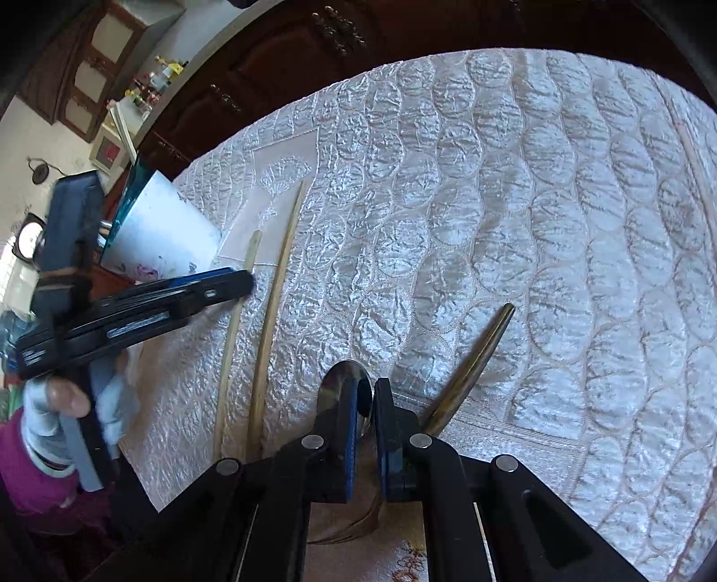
What's the spatial distance between the surface at <583, 395> and the surface at <509, 254>? Round it.
roughly 7 centimeters

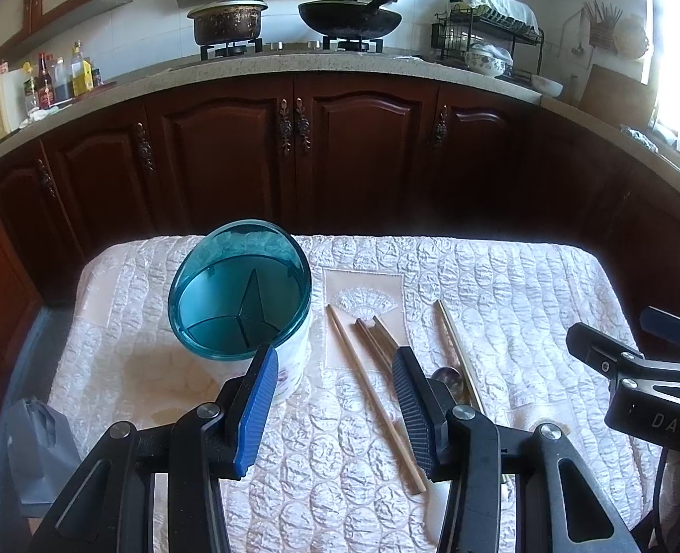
What's the spatial distance between the surface at <181, 140> and the surface at <179, 42>? Round it.
roughly 64 centimeters

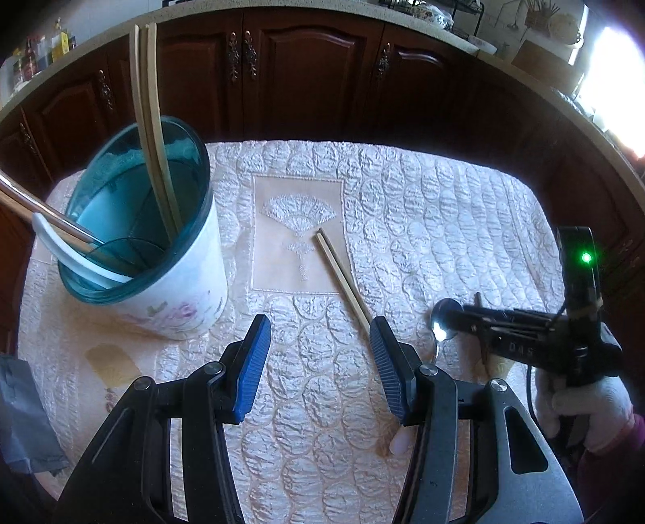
What's the spatial distance between the surface at <223, 221> and the surface at <418, 116>? Round it.
roughly 86 centimeters

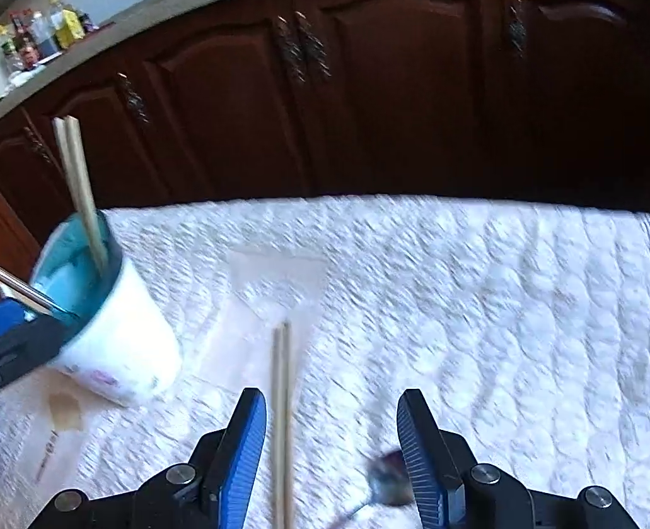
What's the spatial distance between the surface at <499, 291> and the surface at <613, 296>? Round it.
roughly 10 centimeters

